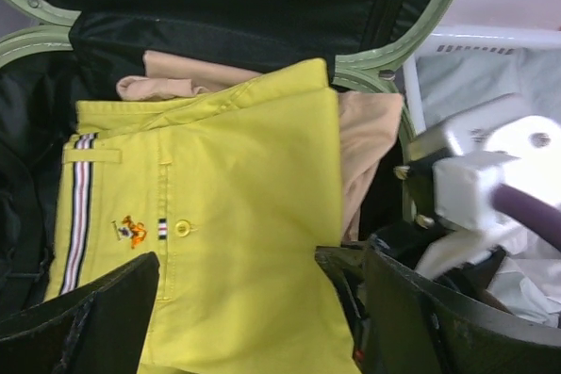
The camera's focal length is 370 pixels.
Query: Along the gripper's pointing direction, how far is the fingertip plane from the basket at pixel 453,39?
1) 12.6 inches
2) 19.0 inches
Result: 1
Query: Which way, and how far, should the hand shift sideways to be centered on the basket at pixel 453,39?
1) left: 8.2 inches
2) right: 8.2 inches
Result: 2
